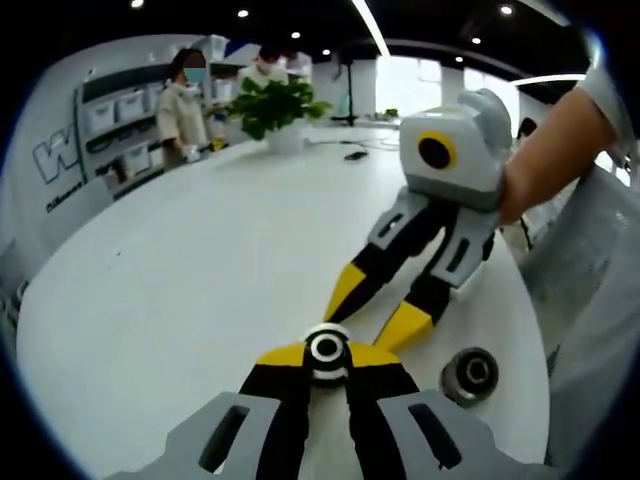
1. How far is the point at [161, 159] from where the picture was taken?
The point at [161, 159] appears at a camera distance of 1614 mm.
2. Which would the camera see as farther away: the point at [378, 364] or the point at [497, 298]?
Seen from the camera, of the point at [378, 364] and the point at [497, 298] the further one is the point at [497, 298].
3. How far apart are the point at [497, 298] and the point at [378, 364] in real space, point to point?
The direct distance between the point at [497, 298] and the point at [378, 364] works out to 167 mm.
4. Estimate depth: the point at [278, 192].
The camera sees the point at [278, 192] at a depth of 378 mm.
